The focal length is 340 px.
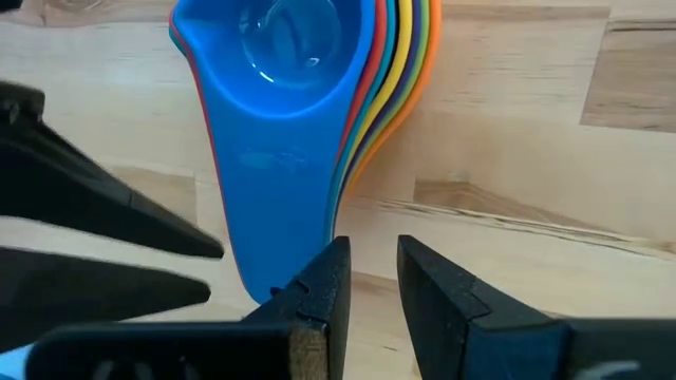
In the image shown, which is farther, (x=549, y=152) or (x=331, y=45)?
(x=549, y=152)

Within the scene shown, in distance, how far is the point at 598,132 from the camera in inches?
5.49

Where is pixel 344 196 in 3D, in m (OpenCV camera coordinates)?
(0.000, 0.003, 0.178)

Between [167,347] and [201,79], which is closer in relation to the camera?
[167,347]

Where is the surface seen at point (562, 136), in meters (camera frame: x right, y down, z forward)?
(0.092, -0.023, 0.143)

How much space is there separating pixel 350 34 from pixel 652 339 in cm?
8.7

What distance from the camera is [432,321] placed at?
75mm

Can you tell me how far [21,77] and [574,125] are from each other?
1.040ft

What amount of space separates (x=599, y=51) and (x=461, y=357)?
13.6 cm

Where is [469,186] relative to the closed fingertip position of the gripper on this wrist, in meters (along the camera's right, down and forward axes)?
(0.048, -0.021, 0.050)

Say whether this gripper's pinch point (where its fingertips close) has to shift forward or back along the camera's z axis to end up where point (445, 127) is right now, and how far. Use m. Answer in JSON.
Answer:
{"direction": "forward", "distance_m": 0.046}

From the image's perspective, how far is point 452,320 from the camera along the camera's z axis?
0.064 meters

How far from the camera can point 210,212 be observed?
0.672ft

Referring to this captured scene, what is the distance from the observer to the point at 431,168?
162 millimetres

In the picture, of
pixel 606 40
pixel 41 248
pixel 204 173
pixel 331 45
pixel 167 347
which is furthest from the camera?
pixel 41 248

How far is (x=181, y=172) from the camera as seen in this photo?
0.203 meters

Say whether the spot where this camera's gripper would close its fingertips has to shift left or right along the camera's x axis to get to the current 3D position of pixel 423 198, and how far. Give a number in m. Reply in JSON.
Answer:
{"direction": "right", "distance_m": 0.028}

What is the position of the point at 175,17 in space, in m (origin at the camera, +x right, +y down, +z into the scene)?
(-0.049, -0.051, 0.099)

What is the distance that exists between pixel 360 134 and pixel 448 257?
0.323 feet

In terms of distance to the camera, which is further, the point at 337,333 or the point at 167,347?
the point at 337,333

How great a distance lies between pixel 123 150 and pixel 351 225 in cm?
15.1

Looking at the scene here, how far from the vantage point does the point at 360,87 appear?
9.1 centimetres

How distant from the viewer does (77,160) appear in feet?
0.366

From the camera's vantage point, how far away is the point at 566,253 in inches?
6.10

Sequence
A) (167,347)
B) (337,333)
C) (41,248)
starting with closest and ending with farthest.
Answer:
(167,347), (337,333), (41,248)

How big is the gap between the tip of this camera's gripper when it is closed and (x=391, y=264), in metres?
0.076

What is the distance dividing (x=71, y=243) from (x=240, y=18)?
23.9cm
